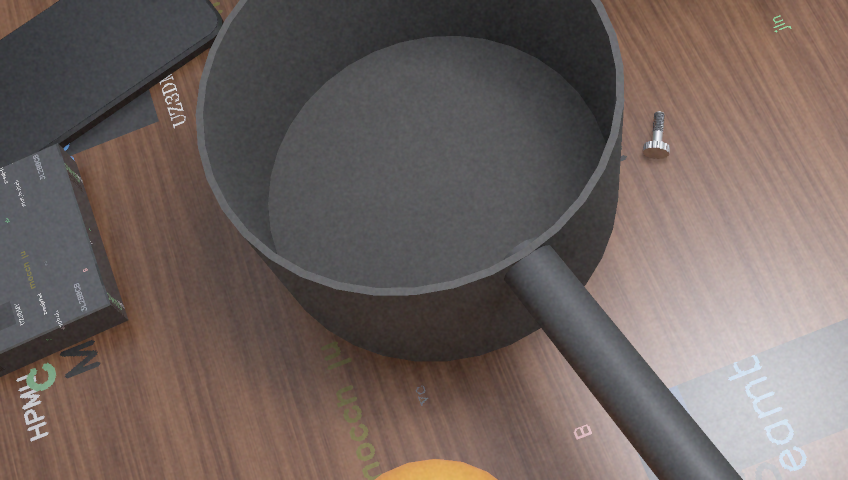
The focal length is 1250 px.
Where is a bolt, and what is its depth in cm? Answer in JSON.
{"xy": [657, 142], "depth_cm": 55.7}
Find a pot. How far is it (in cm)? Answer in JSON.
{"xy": [439, 183], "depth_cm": 57.4}
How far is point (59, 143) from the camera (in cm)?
60.9
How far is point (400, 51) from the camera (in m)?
0.603
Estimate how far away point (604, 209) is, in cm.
50.4
